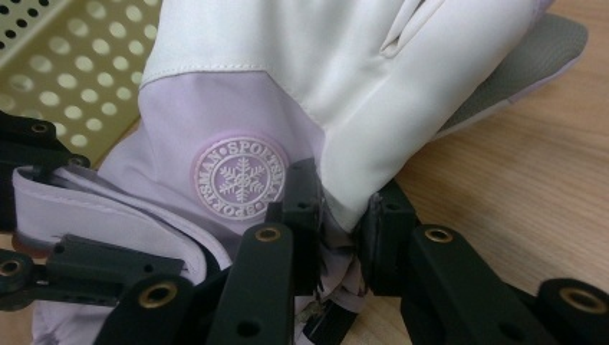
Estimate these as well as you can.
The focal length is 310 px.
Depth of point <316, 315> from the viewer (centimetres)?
9.7
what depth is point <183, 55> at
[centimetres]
7.8
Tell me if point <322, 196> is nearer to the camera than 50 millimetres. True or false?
false
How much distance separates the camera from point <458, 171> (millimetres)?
143
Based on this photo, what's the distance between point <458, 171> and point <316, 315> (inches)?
3.7
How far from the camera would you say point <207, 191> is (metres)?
0.087
